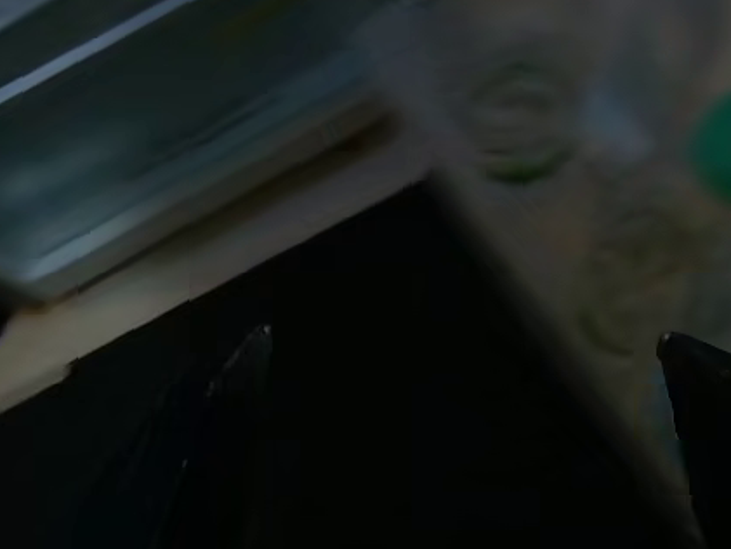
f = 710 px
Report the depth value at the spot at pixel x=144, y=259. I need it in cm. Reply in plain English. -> Estimated at 75.3cm.
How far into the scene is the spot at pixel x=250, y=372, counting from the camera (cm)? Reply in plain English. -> Depth: 10.0cm.
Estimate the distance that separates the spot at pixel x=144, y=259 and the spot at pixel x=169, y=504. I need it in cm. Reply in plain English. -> Best guess: 71.4cm.
